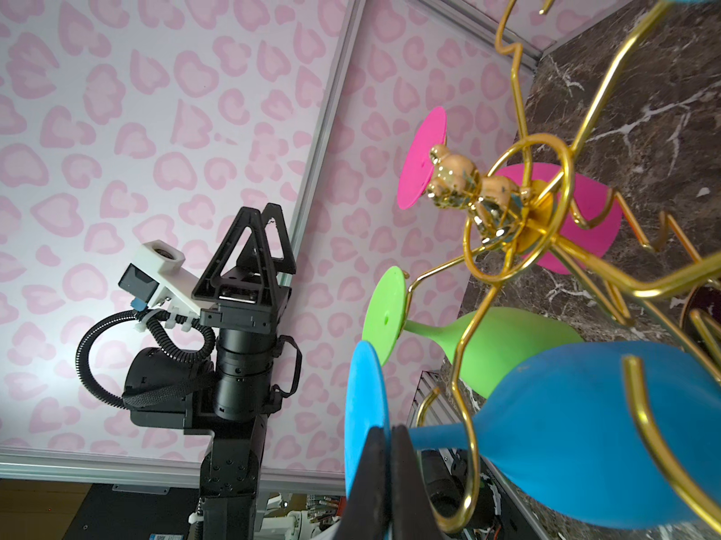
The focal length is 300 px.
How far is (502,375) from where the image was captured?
0.219 meters

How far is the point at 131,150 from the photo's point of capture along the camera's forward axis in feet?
1.928

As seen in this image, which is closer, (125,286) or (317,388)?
(125,286)

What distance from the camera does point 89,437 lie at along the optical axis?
65.9 centimetres

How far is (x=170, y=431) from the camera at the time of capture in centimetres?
67.9

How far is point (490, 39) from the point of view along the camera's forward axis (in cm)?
62.5

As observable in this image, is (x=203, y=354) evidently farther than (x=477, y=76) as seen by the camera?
No

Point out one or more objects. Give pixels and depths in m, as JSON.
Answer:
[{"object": "rack", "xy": [537, 210], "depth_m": 0.130}, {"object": "small gold bear", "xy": [458, 185], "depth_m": 0.124}]

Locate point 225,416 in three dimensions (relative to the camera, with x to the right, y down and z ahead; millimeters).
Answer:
(-137, 141, 321)

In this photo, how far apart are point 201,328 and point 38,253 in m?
0.508

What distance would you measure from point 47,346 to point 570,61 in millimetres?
1092

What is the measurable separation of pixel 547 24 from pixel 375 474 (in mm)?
796

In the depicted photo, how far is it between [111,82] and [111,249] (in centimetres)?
27.7

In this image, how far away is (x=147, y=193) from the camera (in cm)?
60.4

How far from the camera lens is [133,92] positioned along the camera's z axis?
0.573m

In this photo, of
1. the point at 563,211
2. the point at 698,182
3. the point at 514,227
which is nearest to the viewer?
the point at 563,211

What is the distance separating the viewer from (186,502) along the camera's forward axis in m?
0.775

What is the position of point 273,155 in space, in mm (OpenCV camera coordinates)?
(-171, -214, 625)
